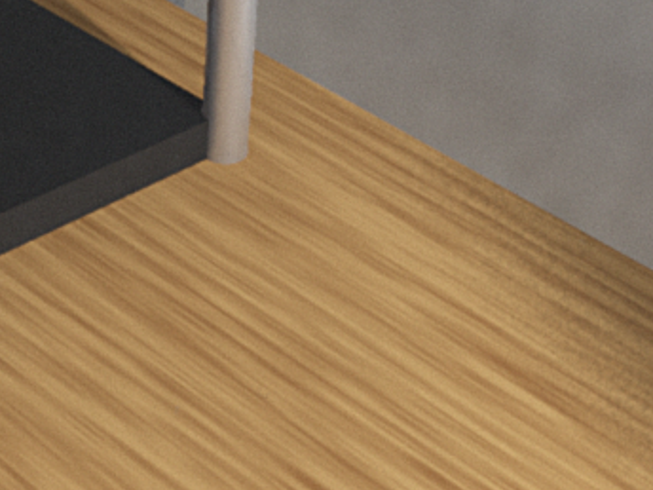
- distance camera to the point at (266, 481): 19.1 inches.
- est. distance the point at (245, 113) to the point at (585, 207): 12.3 inches.
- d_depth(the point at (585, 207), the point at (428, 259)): 11.8 inches.
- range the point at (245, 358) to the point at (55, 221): 3.5 inches.
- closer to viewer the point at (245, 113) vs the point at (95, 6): The point at (245, 113).
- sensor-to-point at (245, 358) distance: 20.8 inches.
